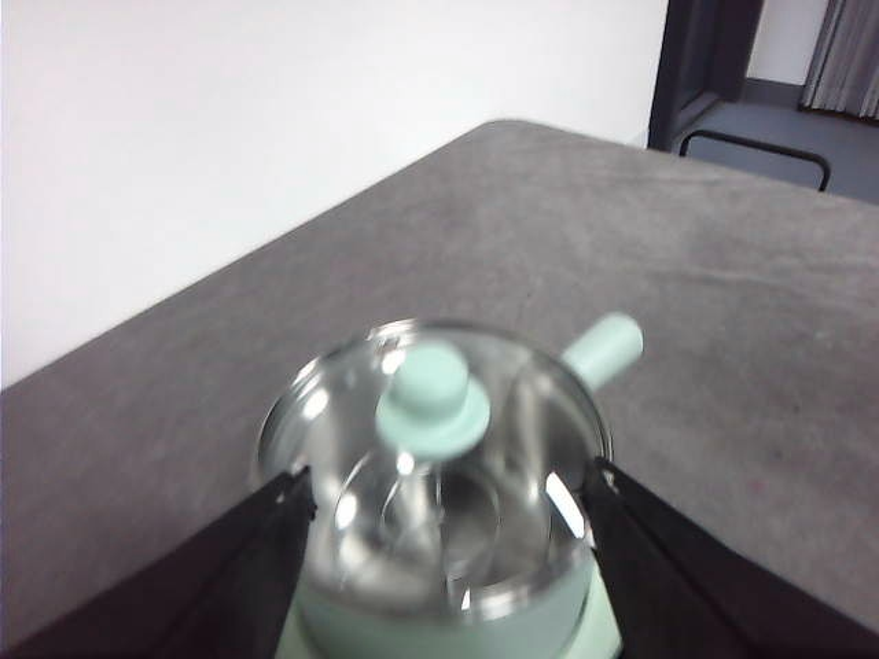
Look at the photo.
Check whether the lid at (447,438) sits less than 0.3 metres away from the jaw tips. Return a boolean.

True

